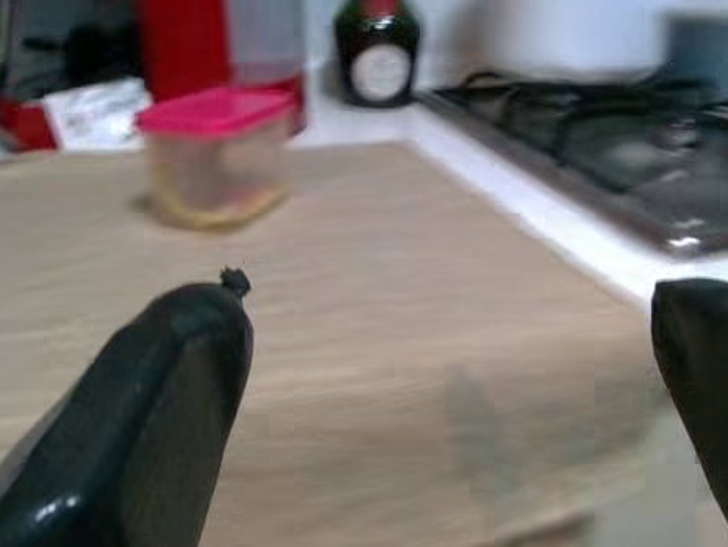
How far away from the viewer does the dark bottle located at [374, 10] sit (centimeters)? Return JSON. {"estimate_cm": 64.2}
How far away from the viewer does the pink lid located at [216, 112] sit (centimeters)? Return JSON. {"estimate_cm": 37.7}
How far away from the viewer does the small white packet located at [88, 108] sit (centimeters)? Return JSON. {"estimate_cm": 51.3}
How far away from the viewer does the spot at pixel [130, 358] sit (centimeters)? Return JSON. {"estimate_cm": 7.1}
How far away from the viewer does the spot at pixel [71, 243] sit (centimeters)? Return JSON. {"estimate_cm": 36.7}
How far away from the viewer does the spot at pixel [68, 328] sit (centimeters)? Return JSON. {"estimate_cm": 28.7}
